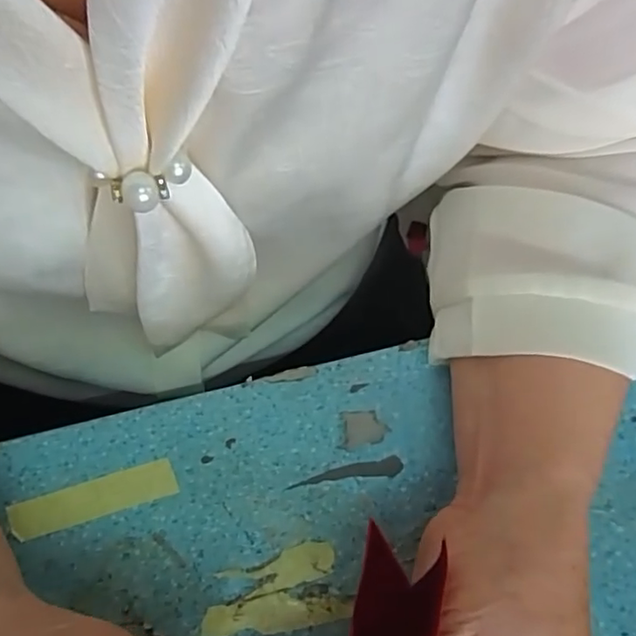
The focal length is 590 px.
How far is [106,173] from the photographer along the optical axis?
0.608 ft

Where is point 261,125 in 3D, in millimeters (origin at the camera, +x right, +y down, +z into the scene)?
(-20, -61, 219)

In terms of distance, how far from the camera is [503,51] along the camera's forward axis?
23.5 cm

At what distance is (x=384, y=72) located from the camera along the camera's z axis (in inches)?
8.48

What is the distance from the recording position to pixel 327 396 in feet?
0.95

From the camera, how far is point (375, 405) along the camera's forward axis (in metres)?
0.29

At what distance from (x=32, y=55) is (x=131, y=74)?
0.02 metres

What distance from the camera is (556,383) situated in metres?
0.24

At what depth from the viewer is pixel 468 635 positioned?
0.18 m

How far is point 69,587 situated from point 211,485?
7.8 cm

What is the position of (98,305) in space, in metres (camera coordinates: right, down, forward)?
(-0.103, -0.002, 0.276)

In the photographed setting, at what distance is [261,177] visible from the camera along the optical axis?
246 millimetres

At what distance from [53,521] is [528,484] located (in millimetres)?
205

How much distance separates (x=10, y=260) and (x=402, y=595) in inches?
7.46

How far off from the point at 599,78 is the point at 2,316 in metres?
0.27

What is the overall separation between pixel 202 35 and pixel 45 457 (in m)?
0.20

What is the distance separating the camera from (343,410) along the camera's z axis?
0.945 feet

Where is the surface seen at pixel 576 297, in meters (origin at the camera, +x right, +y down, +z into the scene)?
(0.102, -0.004, 0.248)
